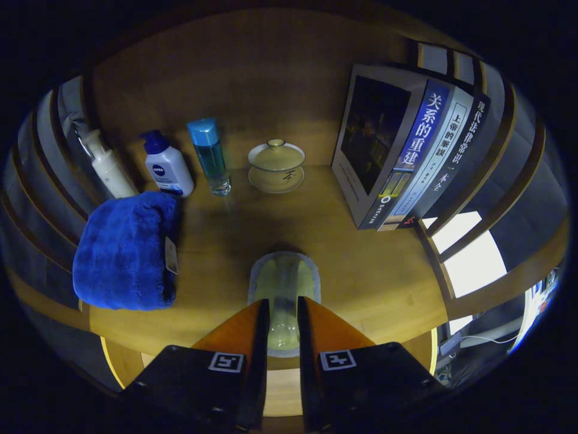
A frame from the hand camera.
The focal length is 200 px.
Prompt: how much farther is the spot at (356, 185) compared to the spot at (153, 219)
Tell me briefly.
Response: 3.4 inches farther.

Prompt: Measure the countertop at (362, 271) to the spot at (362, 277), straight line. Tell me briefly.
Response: 0.4 inches or so.

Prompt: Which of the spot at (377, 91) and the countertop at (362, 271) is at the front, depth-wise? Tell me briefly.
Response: The spot at (377, 91), it seems.

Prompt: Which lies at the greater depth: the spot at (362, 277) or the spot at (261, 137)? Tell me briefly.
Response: Probably the spot at (261, 137).

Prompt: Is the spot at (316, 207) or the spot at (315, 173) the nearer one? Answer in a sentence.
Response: The spot at (316, 207) is in front.

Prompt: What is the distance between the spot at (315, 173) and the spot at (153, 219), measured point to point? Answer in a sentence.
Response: The distance is about 11.3 inches.

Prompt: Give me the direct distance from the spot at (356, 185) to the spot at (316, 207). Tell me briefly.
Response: approx 2.9 inches

